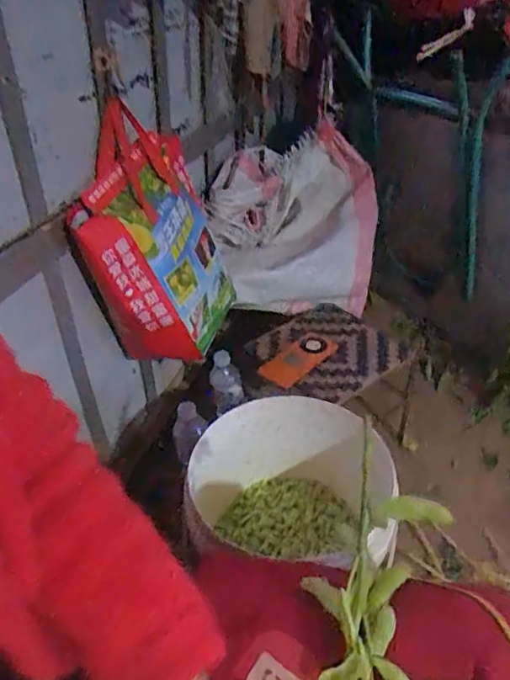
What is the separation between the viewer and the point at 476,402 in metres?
1.202

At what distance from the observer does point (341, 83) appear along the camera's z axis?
106.9 centimetres

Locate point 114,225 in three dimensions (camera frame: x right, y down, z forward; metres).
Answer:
(-0.195, -0.158, 0.747)

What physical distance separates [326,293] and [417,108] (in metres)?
0.368

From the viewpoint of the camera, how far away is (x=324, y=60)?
3.374 ft

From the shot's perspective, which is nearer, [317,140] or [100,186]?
[100,186]

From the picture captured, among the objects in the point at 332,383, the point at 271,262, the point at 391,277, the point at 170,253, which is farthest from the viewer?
the point at 391,277

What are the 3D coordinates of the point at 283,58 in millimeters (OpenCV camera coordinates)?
(56, -558, 1070)

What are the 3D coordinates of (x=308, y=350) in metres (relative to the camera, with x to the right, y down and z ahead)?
(0.100, 0.020, 1.006)

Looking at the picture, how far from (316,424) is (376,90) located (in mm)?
642

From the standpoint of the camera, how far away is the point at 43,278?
2.416 ft

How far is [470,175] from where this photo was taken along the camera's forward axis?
904 millimetres

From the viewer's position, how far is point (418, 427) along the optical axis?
3.882ft

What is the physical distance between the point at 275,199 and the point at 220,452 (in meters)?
0.528

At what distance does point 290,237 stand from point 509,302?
1.597 feet

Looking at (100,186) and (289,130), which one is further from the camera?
(289,130)

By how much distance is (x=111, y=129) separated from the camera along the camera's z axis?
29.37 inches

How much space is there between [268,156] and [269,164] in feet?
0.057

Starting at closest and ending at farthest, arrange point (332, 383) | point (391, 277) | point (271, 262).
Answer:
point (332, 383)
point (271, 262)
point (391, 277)

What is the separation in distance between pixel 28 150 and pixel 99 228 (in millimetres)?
134

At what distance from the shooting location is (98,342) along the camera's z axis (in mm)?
878

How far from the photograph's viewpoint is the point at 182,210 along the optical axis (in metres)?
0.848

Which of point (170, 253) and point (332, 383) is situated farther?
point (332, 383)
